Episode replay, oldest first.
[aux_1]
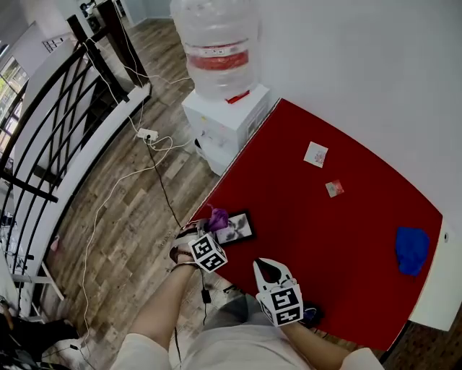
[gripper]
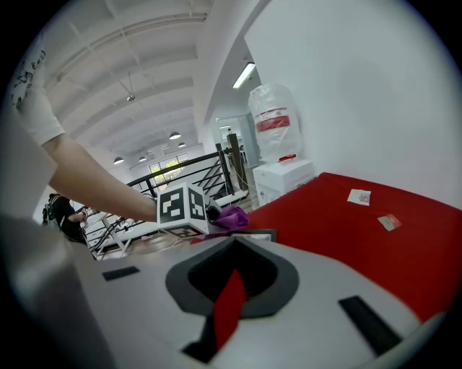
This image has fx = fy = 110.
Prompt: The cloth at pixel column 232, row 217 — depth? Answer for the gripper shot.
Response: Approximately 27.1cm.

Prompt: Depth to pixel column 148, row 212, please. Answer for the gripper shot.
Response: Approximately 18.1cm.

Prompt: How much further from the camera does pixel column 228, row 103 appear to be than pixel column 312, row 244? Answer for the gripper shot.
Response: Approximately 347.5cm.

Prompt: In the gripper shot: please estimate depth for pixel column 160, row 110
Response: Approximately 351.0cm.

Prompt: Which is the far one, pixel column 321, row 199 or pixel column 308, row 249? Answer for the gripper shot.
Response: Pixel column 321, row 199.

